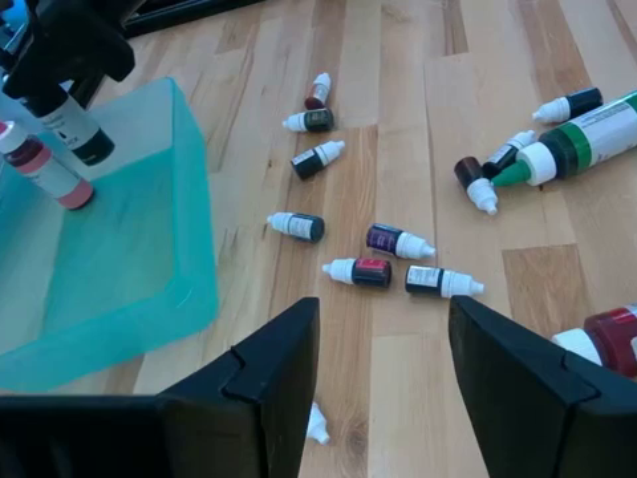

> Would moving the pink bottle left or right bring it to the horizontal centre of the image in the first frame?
right
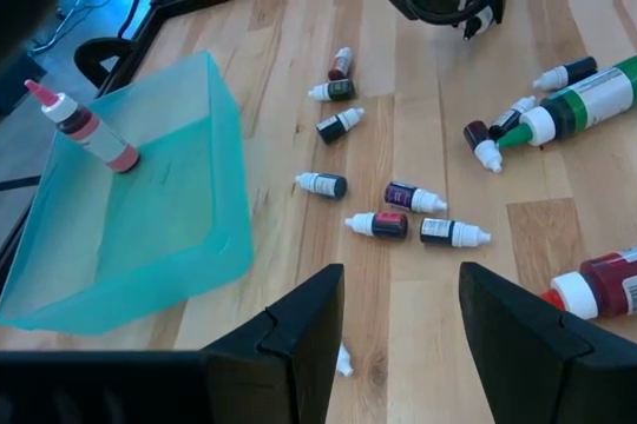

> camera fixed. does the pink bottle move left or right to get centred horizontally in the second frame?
right
